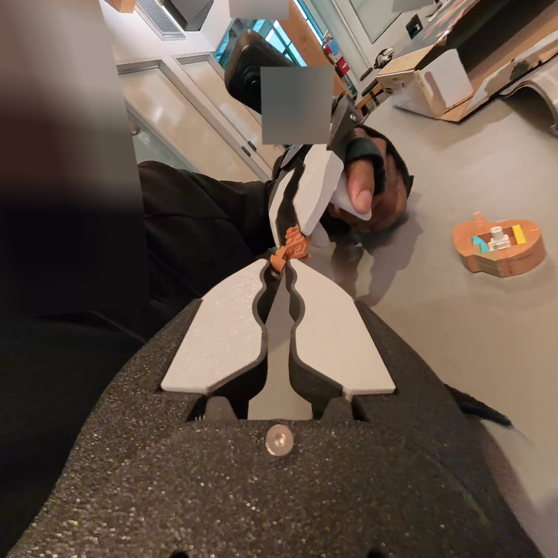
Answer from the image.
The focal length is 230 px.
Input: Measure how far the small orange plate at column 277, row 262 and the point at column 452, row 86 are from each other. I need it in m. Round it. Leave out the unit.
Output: 0.36
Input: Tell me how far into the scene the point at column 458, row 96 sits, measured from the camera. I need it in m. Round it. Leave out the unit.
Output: 0.30
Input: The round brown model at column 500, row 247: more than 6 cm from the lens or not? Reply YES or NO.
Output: YES
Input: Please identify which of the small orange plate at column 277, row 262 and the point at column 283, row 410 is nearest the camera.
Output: small orange plate at column 277, row 262
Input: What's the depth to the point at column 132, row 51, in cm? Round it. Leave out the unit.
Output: 244
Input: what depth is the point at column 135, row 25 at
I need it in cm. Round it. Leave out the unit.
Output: 261
